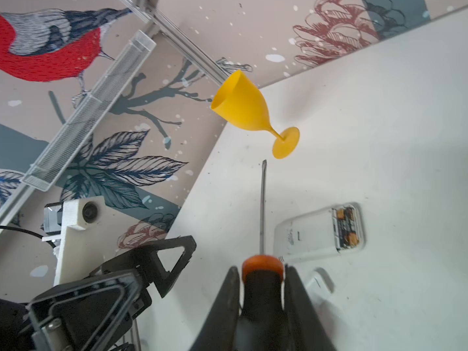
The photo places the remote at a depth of 0.29m.
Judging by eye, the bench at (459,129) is 0.24m from the camera.
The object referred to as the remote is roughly 0.13m long.
